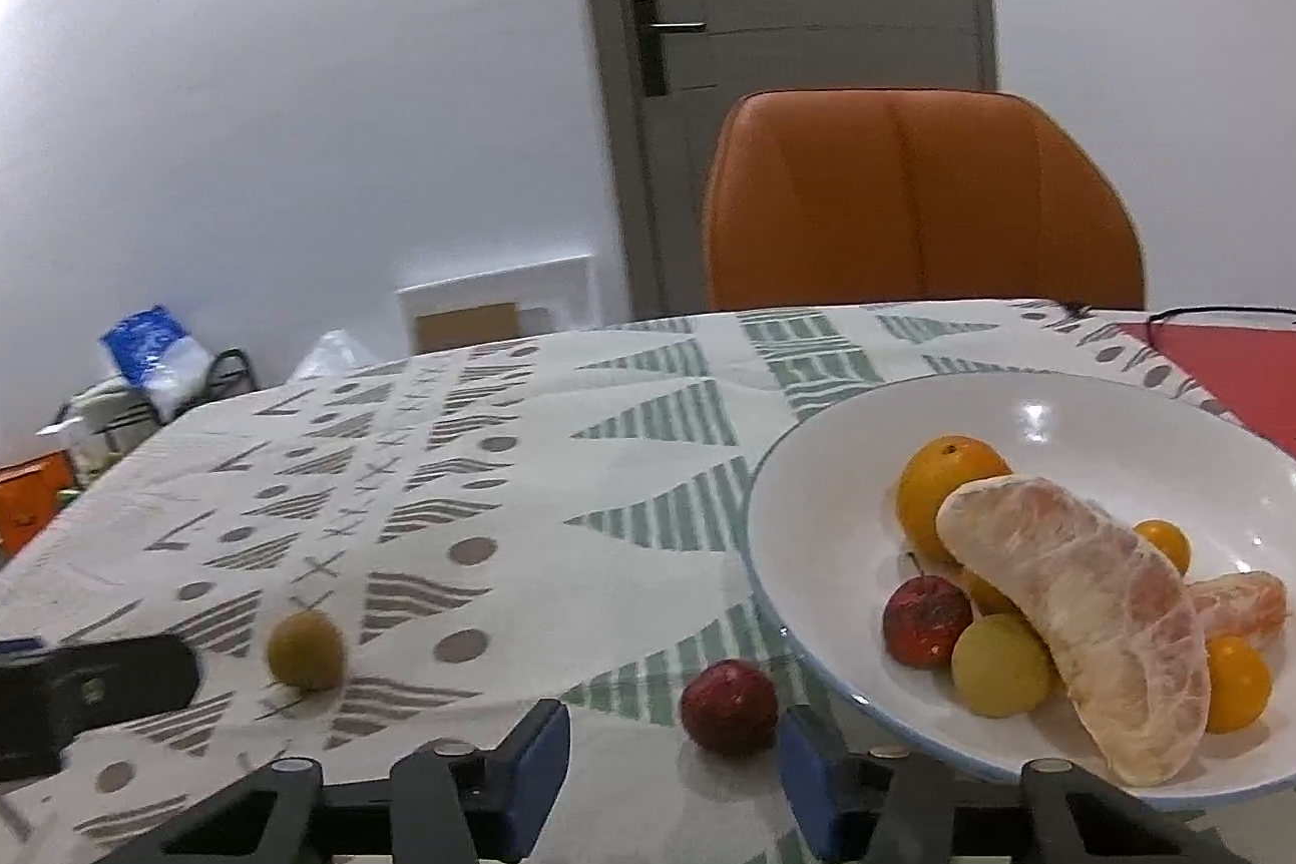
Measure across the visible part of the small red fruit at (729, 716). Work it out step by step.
True span ≈ 2.6 cm
Edges: (729, 659), (729, 760)
Span in pixels = 760 − 659 = 101 px
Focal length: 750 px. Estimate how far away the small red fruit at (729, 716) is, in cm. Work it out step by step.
Depth = focal length × true span ÷ span in pixels = 750 × 2.6 ÷ 101 = 19.3 cm
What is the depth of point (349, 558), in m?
0.274
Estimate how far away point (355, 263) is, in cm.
160.1
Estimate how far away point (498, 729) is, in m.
0.204
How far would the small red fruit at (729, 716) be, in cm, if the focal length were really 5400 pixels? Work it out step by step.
Depth = focal length × true span ÷ span in pixels = 5400 × 2.6 ÷ 101 = 139.0 cm
